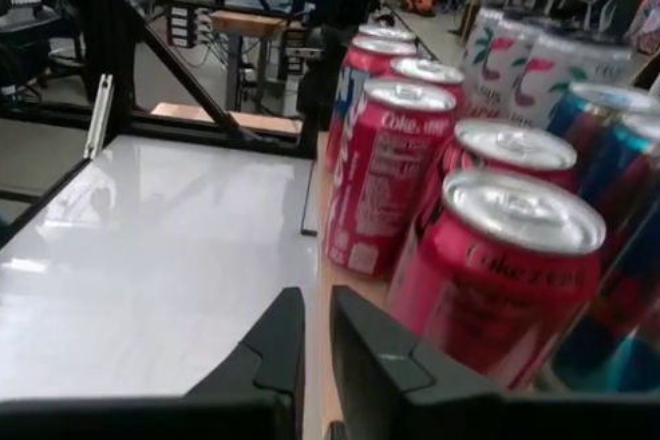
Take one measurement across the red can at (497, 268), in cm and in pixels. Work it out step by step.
Real size: about 6.0 cm
Edge pixels: (427, 229), (580, 314)
Size in the image = sqrt((580 - 427)^2 + (314 - 229)^2) = 175 px
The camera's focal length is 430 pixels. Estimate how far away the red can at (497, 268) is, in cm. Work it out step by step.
Depth = focal length * real size / size in the image = 430 * 6.0 / 175 = 14.7 cm
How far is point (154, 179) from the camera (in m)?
0.705
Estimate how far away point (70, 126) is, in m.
0.859
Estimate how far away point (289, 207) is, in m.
0.674
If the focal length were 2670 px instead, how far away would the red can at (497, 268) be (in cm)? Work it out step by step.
Depth = focal length * real size / size in the image = 2670 * 6.0 / 175 = 91.5 cm
